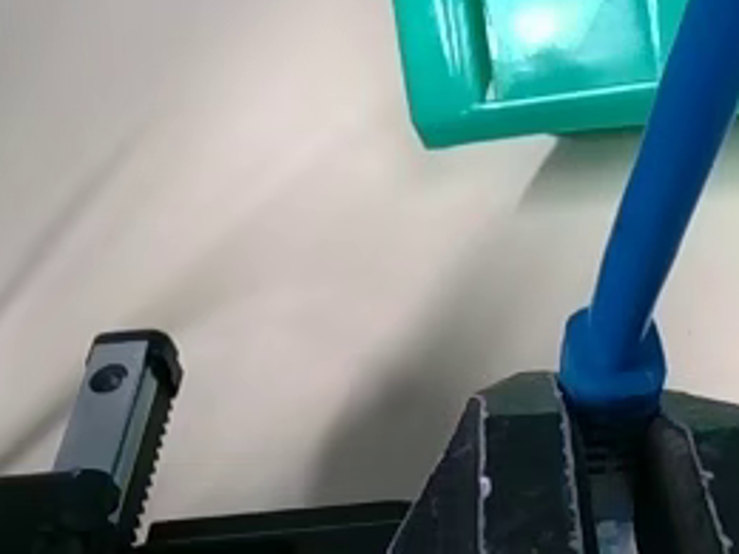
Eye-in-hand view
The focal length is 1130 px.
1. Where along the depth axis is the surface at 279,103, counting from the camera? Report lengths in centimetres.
26.9 centimetres from the camera.
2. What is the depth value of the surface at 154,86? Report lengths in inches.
Looks like 11.7 inches.
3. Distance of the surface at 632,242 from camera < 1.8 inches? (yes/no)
No
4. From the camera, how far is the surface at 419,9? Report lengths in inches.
Its depth is about 7.7 inches.
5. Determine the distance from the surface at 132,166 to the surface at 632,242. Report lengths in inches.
Around 8.3 inches.
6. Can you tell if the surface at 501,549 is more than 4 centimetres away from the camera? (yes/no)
Yes
